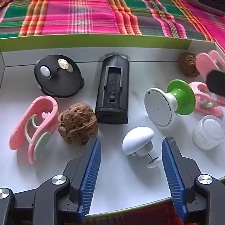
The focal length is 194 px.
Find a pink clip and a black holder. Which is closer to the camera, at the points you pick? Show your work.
Pink clip: at (34, 125), depth ≈ 12.3 cm
Black holder: at (113, 93), depth ≈ 15.0 cm
Compare the depths: 12.3 < 15.0
Answer: pink clip
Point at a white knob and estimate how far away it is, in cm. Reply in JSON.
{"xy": [139, 139], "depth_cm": 12.7}
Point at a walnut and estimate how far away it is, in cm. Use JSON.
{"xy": [78, 123], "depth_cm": 12.3}
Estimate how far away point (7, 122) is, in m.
0.131
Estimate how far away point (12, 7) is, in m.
0.234
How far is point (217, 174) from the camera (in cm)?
14.6
